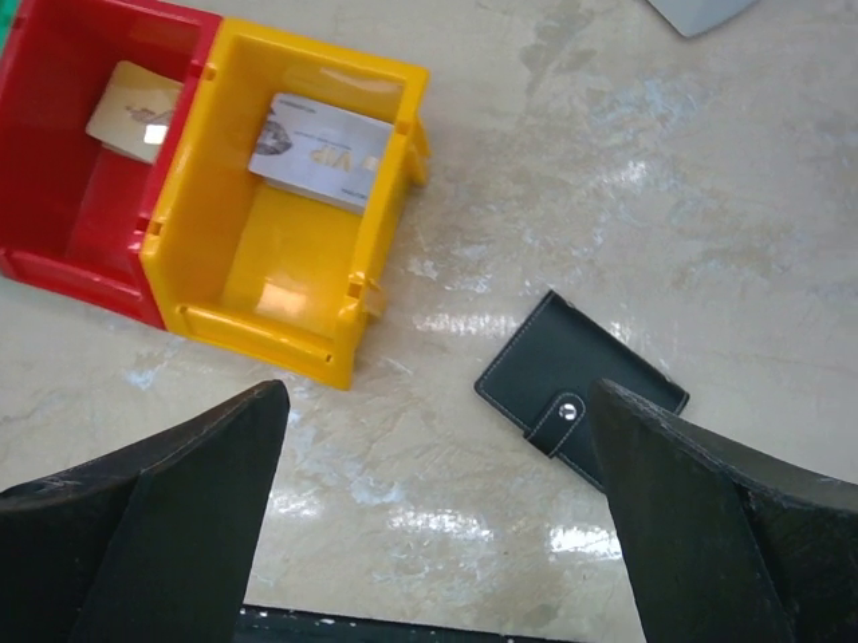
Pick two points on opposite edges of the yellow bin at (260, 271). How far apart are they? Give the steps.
Real size ≈ 17.9 cm
Edges: (237, 352), (340, 49)
Size in pixels = √((340 − 237)² + (352 − 49)²) = 320 px
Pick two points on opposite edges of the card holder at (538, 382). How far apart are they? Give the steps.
Real size ≈ 7.9 cm
Edges: (539, 448), (620, 342)
Size in pixels = √((620 − 539)² + (448 − 342)²) = 133 px
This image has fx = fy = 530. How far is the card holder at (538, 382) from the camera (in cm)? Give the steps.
Depth = focal length × real size / size in pixels = 530 × 7.9 / 133 = 31.5 cm
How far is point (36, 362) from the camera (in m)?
0.36
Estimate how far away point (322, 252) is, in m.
0.34
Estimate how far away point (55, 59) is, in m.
0.31
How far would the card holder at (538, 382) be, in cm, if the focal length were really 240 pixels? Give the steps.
Depth = focal length × real size / size in pixels = 240 × 7.9 / 133 = 14.3 cm
